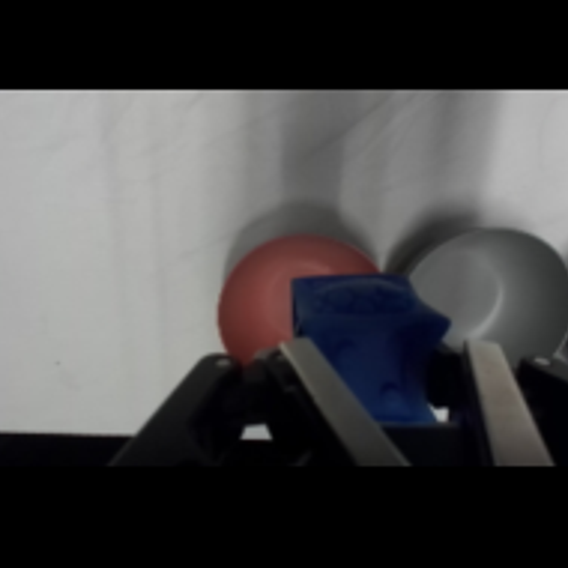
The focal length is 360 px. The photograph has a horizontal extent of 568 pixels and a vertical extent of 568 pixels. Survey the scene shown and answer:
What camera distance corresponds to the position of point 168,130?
0.36m

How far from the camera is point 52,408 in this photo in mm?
450

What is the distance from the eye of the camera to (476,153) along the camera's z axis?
1.208 feet

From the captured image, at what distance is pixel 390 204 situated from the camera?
1.253ft

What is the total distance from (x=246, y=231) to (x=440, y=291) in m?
0.23

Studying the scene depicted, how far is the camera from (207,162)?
37.2 cm

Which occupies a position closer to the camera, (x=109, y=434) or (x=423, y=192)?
(x=423, y=192)

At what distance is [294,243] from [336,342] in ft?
0.83

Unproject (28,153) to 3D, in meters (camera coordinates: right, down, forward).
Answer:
(-0.262, -0.134, 0.371)

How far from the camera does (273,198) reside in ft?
1.25

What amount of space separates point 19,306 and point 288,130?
0.36 m

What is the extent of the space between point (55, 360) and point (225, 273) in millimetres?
234

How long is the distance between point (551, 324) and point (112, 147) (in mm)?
486

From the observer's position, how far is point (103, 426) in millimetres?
456

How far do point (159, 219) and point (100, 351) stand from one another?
0.578 feet

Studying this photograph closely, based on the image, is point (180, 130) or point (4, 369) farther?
point (4, 369)

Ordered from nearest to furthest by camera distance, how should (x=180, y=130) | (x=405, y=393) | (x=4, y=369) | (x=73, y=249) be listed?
(x=405, y=393) < (x=180, y=130) < (x=73, y=249) < (x=4, y=369)

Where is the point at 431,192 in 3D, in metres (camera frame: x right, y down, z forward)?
(0.155, -0.096, 0.378)

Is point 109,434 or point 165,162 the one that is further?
point 109,434

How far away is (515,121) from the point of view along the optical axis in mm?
359

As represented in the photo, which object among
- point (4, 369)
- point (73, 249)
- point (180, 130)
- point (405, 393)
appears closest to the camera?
point (405, 393)

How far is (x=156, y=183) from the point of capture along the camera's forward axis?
0.38 m

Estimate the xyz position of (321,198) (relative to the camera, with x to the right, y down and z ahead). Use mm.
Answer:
(39, -90, 381)
